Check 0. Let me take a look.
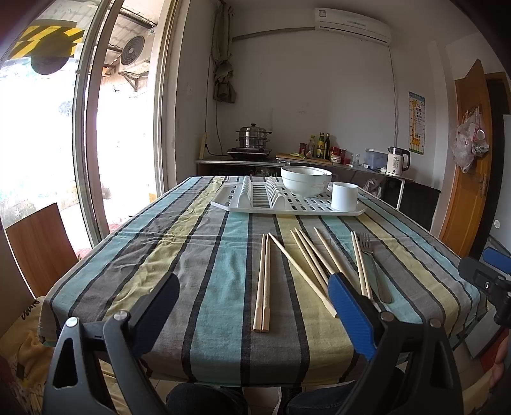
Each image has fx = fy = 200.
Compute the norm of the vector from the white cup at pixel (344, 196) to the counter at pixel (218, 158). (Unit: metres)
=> distance from the white cup at pixel (344, 196) to the counter at pixel (218, 158) is roughly 1.30 meters
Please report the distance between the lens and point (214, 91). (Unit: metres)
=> The camera's distance to point (214, 91) comes out to 1.57 meters.
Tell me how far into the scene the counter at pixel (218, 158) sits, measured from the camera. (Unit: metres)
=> The camera is separated from the counter at pixel (218, 158) by 1.54 meters.
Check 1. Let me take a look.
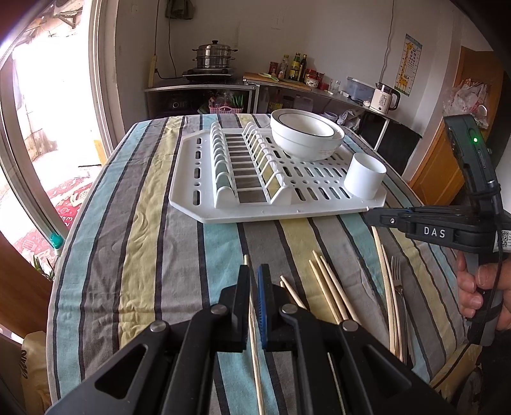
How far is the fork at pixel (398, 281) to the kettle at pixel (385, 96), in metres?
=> The fork at pixel (398, 281) and the kettle at pixel (385, 96) are 1.40 meters apart.
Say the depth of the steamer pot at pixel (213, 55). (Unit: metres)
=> The depth at the steamer pot at pixel (213, 55) is 0.92 meters.
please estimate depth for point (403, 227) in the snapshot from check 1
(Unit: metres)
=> The camera's distance to point (403, 227) in the snapshot from check 1 comes out to 0.13 meters.
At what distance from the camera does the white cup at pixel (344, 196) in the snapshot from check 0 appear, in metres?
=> Seen from the camera, the white cup at pixel (344, 196) in the snapshot from check 0 lies at a depth of 0.43 meters.
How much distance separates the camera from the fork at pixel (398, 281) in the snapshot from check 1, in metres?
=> The fork at pixel (398, 281) in the snapshot from check 1 sits 0.22 meters from the camera.
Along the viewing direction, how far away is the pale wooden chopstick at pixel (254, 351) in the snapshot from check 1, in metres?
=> The camera sees the pale wooden chopstick at pixel (254, 351) in the snapshot from check 1 at a depth of 0.15 meters.
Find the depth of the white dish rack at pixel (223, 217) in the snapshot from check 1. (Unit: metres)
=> The white dish rack at pixel (223, 217) in the snapshot from check 1 lies at roughly 0.24 meters from the camera.
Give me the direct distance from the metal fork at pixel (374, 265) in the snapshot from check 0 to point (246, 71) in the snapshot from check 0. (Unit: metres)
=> The Euclidean distance from the metal fork at pixel (374, 265) in the snapshot from check 0 to point (246, 71) in the snapshot from check 0 measures 2.04 meters.
